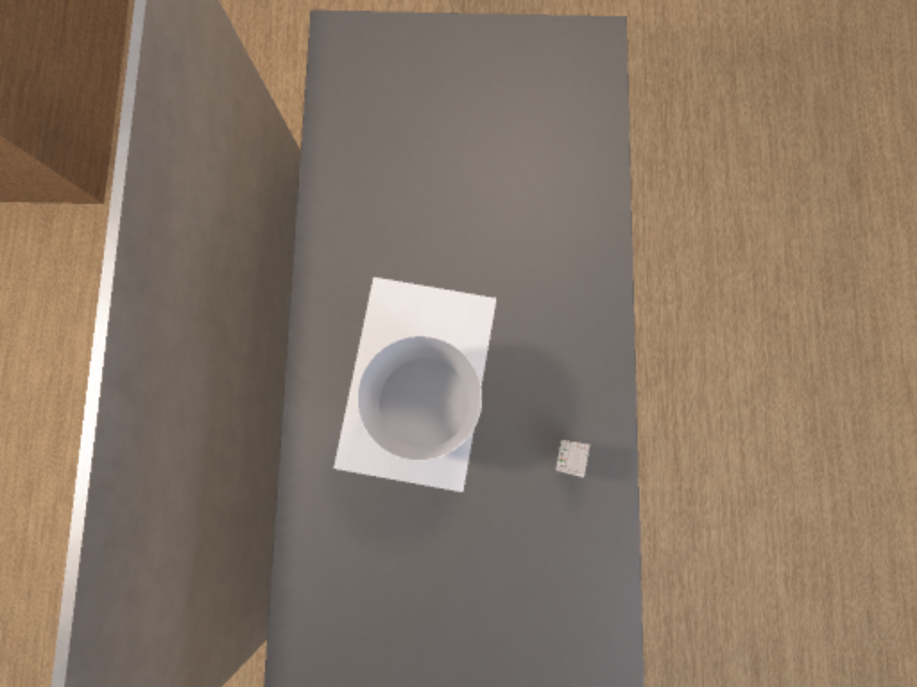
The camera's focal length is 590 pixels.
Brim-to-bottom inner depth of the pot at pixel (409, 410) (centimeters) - 15.6 cm
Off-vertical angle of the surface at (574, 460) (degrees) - 27°
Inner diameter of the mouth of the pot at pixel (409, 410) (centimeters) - 22.7 cm
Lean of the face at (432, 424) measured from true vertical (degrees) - 90°
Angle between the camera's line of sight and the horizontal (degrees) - 81°
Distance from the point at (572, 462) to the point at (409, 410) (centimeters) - 34.9 cm
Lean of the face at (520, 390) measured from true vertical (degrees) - 90°
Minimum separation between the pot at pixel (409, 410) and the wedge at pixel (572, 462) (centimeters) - 19.9 cm
